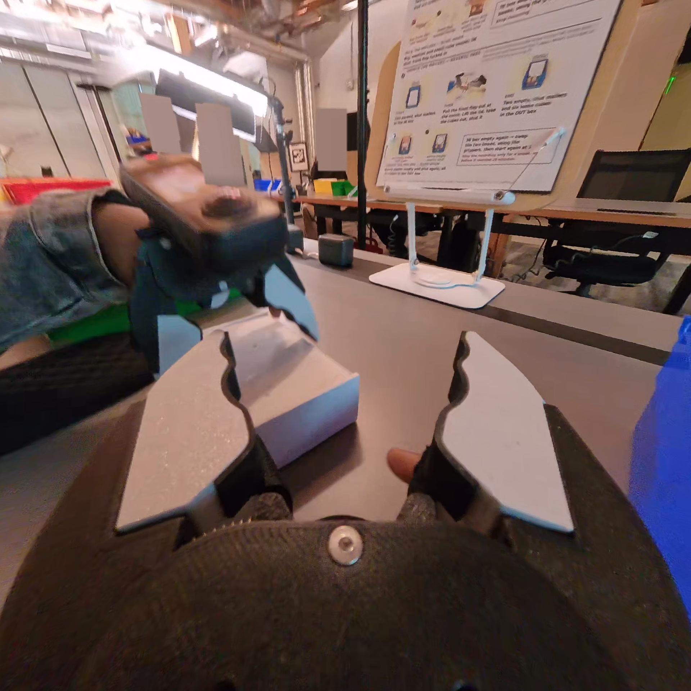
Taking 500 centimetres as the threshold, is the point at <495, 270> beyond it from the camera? no
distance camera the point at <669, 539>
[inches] 5.0 inches
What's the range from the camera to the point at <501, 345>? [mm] 370 millimetres
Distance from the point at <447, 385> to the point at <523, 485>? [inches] 9.8 inches
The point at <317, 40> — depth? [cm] 471.9 centimetres
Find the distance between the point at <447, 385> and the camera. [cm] 30.3 centimetres
